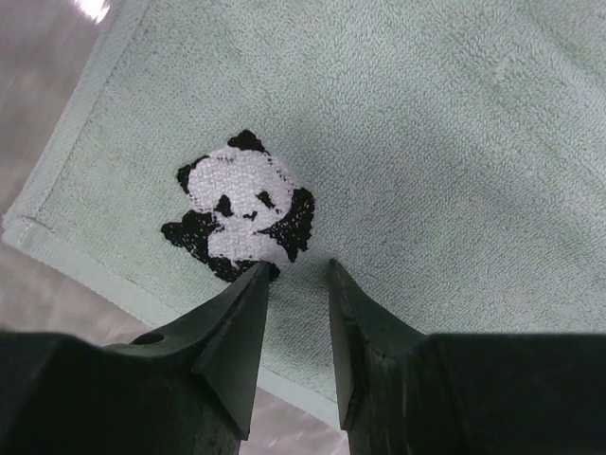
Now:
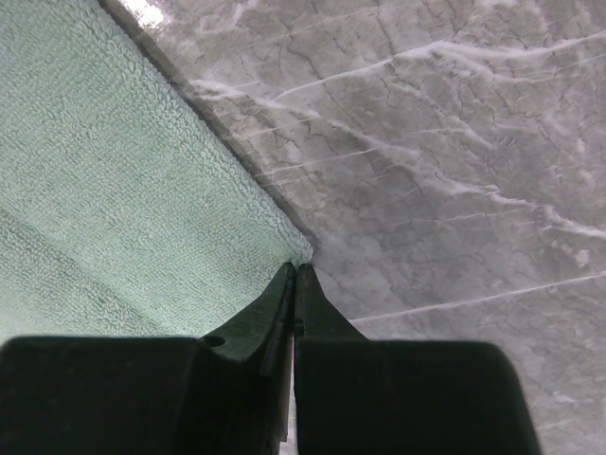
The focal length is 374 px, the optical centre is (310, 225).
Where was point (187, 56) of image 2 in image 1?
out of view
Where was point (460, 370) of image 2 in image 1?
on the gripper
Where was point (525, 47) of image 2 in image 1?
out of view
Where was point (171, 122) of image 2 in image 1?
out of view
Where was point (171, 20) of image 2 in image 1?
out of view
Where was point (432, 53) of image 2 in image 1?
out of view
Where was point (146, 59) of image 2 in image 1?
out of view
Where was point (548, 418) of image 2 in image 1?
out of view
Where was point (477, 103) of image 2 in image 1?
out of view
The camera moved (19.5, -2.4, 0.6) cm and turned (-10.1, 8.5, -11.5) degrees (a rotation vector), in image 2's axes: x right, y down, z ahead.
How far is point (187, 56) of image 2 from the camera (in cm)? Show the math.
Match in image 1: out of view, so can't triangulate
Depth ≈ 10.6 cm
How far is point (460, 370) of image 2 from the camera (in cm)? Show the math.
Match in image 1: it moves with the camera, so can't triangulate
Depth ≈ 3.2 cm
